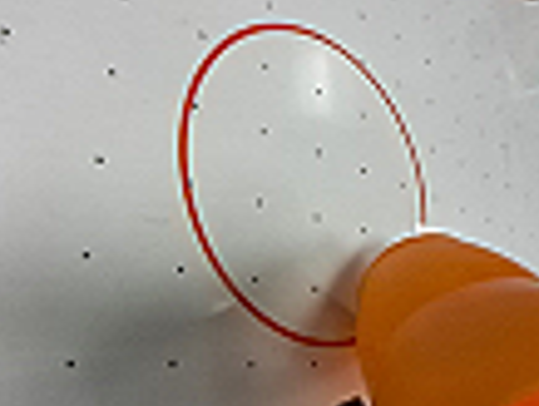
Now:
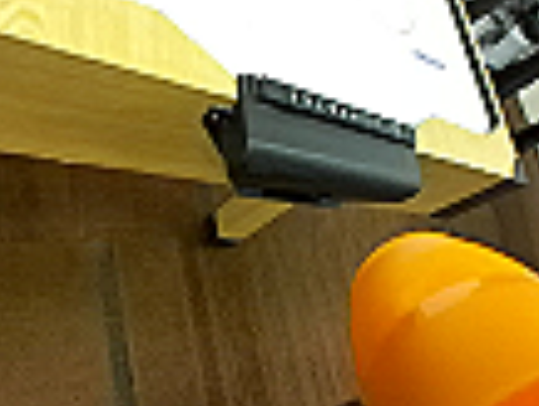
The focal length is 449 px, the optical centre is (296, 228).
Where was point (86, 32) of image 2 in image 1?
out of view
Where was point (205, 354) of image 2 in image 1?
hidden
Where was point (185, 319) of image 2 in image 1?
hidden
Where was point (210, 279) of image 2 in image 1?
hidden
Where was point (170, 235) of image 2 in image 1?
hidden
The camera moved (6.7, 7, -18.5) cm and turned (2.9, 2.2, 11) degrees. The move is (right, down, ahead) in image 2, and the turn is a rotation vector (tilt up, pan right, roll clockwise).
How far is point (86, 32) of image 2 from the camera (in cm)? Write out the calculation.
Match in image 1: out of view, so can't triangulate
Depth by eye ≈ 29.2 cm
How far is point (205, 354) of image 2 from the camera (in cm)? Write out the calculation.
Match in image 1: hidden, so can't triangulate
Depth by eye ≈ 111.7 cm
